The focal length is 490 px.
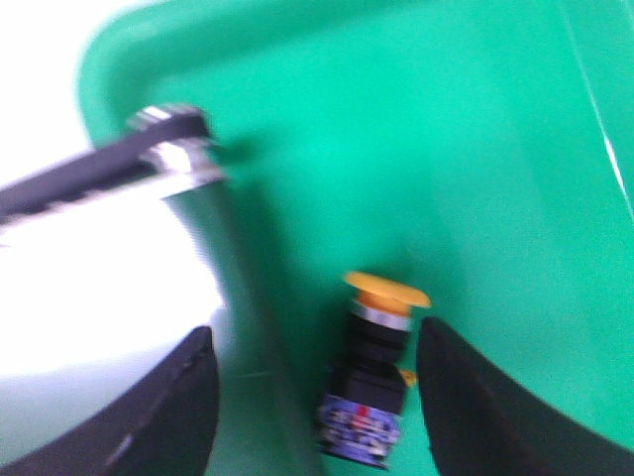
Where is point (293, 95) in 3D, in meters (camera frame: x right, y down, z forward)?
(-0.010, -0.065, 0.241)

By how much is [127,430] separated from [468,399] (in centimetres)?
5.5

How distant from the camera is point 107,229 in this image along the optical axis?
170mm

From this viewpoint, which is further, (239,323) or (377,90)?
(377,90)

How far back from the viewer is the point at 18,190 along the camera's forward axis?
0.179m

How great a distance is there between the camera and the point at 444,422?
0.319 ft

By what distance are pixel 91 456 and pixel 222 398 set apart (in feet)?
0.362

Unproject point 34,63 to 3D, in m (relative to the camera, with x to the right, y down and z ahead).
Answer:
(-0.136, -0.079, 0.239)

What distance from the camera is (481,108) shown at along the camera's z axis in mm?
247

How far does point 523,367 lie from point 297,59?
0.617 ft

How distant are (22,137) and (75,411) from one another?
0.459 feet

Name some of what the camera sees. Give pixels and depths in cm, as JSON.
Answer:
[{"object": "green tray", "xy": [475, 149], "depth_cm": 24.6}, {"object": "button", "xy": [408, 378], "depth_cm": 22.0}]

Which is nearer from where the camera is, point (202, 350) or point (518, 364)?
point (202, 350)

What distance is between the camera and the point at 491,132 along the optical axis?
0.809ft

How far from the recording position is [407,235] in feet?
0.794

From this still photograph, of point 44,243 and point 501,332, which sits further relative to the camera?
point 501,332

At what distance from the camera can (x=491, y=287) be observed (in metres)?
0.243

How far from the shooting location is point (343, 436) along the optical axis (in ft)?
0.685
